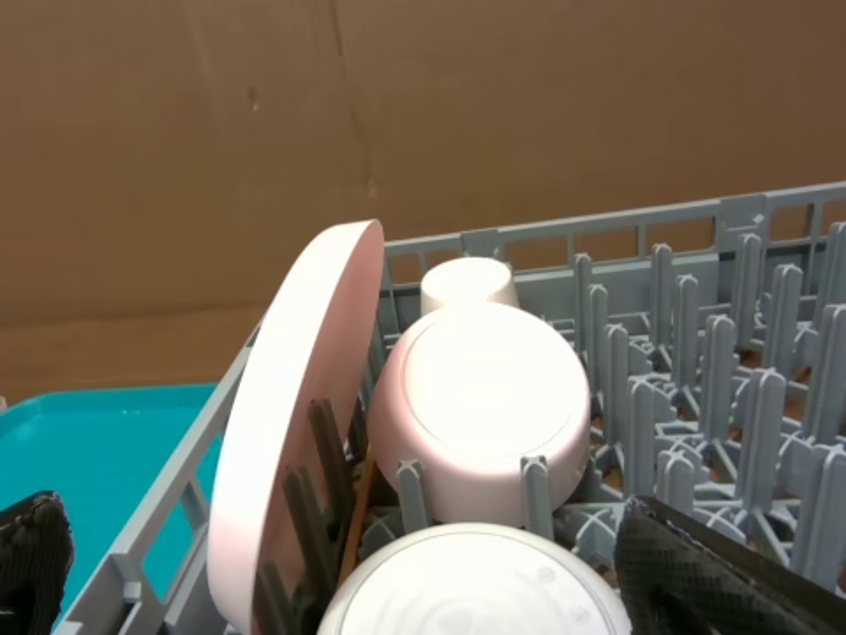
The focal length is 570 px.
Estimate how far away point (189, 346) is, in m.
0.628
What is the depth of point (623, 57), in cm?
49.4
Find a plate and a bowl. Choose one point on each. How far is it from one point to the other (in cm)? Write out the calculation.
Plate: at (284, 424), depth ≈ 17.9 cm
Bowl: at (476, 591), depth ≈ 18.7 cm
Difference across the image ≈ 8.4 cm
Depth difference = 18.7 − 17.9 = 0.8 cm
Distance = √(difference across the image² + depth difference²) = √(8.4² + 0.8²) = 8.4 cm
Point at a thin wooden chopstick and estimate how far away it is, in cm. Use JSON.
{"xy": [360, 512], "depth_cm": 31.8}
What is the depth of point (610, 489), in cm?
30.6
